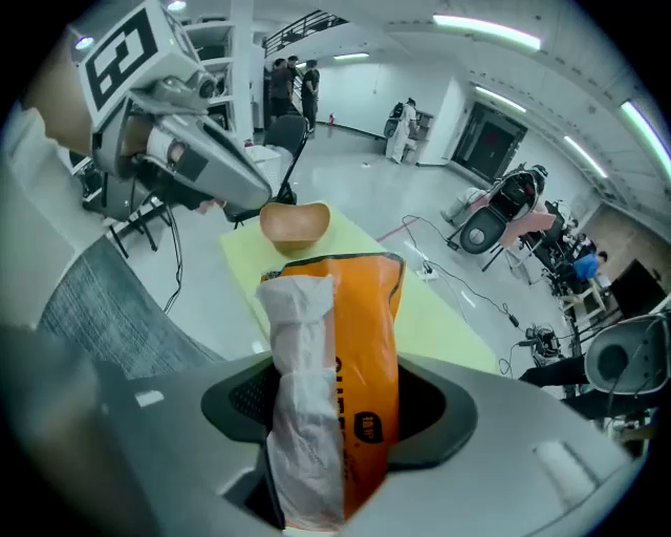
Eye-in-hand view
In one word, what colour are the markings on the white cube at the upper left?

Black

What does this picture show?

A gripper holds an orange and white packet in front of a pale yellow-green table with a brown bowl on it, in a large white room with several people in the background.

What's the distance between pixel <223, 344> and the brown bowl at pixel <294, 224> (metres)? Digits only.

0.74

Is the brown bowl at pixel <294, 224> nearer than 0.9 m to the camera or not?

Yep

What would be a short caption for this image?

Gripper holding an orange and white packet

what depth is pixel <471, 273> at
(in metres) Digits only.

1.22

